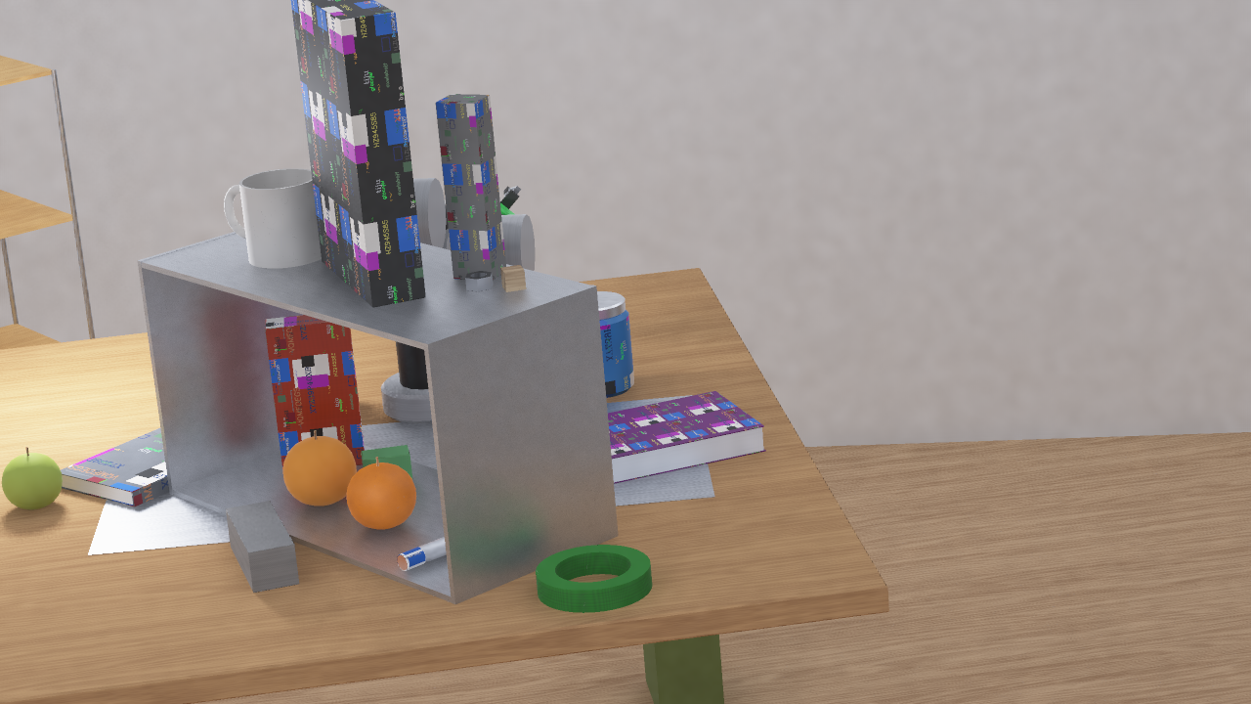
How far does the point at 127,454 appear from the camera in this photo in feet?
10.817

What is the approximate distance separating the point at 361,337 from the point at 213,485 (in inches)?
21.07

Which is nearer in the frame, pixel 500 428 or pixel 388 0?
pixel 500 428

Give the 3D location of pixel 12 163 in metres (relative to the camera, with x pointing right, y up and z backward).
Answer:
(-1.257, 0.386, -5.883)

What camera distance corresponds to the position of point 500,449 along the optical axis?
2856 millimetres

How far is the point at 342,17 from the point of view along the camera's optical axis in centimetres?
281.6

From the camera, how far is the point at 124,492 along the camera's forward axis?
3.191m

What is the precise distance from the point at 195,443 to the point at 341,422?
0.542 feet

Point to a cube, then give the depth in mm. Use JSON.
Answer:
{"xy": [513, 278], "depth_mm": 2907}

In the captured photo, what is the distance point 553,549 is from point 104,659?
465 mm

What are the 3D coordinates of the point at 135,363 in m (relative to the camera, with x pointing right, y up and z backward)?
(-0.628, -0.014, -3.679)

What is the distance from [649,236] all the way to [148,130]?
1041mm

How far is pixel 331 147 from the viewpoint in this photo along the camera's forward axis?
2.930 metres

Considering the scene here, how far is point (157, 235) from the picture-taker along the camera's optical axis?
5896 millimetres

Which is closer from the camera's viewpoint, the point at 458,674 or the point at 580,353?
the point at 580,353

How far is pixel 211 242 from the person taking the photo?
3.178 meters

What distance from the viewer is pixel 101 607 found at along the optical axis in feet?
9.582

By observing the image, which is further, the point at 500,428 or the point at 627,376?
the point at 627,376
